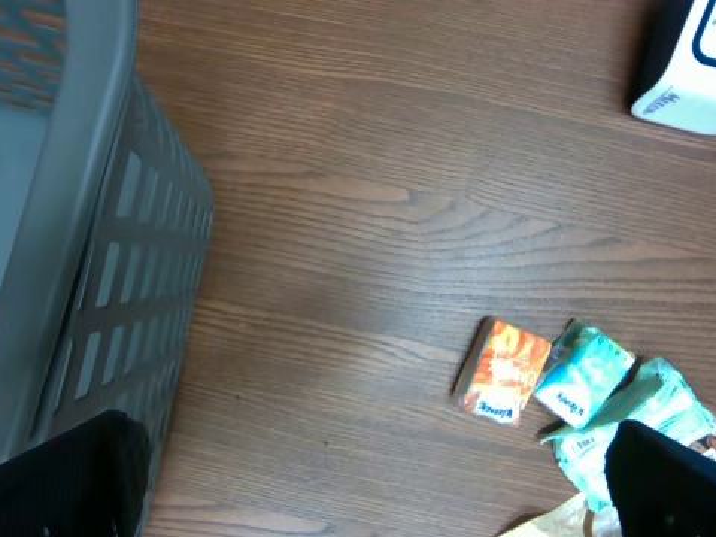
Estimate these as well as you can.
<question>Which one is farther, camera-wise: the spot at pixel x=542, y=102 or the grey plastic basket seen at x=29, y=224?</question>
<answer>The spot at pixel x=542, y=102 is farther.</answer>
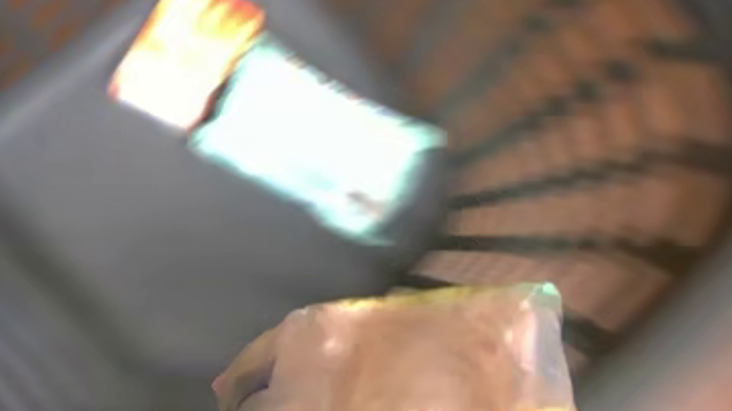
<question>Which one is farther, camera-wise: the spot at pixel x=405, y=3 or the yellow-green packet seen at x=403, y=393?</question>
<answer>The spot at pixel x=405, y=3 is farther.</answer>
